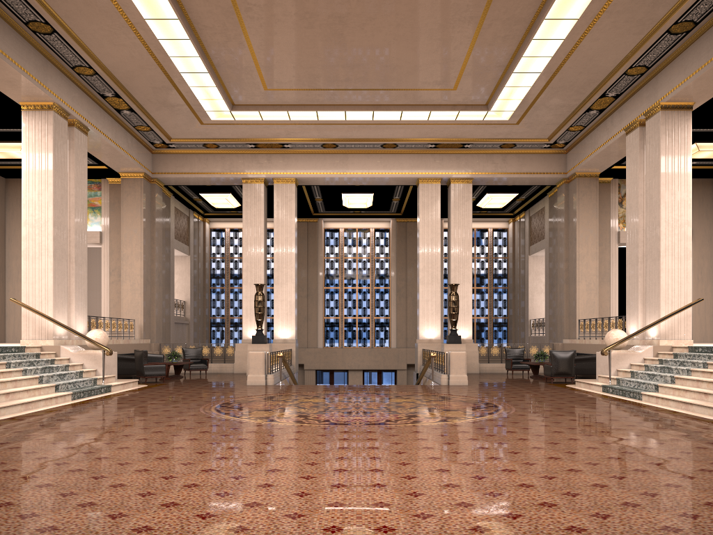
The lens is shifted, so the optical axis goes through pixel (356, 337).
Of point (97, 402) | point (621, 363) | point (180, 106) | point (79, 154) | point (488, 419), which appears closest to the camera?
point (488, 419)

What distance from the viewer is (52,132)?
13.6 metres

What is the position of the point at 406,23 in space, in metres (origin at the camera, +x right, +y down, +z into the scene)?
(1.00, -6.30, 12.29)

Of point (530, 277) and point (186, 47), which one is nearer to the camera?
point (186, 47)

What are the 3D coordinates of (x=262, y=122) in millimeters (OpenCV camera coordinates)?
(-2689, -6171, 17617)

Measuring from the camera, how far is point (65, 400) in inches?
430

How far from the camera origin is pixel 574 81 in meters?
14.7

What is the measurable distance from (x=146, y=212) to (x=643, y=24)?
14682 millimetres

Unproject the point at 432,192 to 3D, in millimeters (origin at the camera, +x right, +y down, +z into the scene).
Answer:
(2493, -4751, 20061)

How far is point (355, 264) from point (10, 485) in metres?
23.3

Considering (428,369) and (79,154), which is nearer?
(79,154)

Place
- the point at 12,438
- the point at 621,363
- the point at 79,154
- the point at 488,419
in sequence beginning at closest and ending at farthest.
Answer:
the point at 12,438 < the point at 488,419 < the point at 621,363 < the point at 79,154

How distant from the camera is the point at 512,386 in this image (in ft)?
47.4

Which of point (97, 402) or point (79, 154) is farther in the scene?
point (79, 154)

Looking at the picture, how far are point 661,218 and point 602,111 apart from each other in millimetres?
4469

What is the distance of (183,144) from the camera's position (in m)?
19.3

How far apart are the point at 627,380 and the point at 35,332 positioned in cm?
1270

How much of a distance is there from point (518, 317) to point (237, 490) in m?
23.1

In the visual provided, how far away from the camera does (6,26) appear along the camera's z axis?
1162 centimetres

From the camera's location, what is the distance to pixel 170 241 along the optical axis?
22.3 m

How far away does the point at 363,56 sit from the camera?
13.7 metres

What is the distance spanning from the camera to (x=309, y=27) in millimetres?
12449

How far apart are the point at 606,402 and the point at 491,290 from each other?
55.6 feet
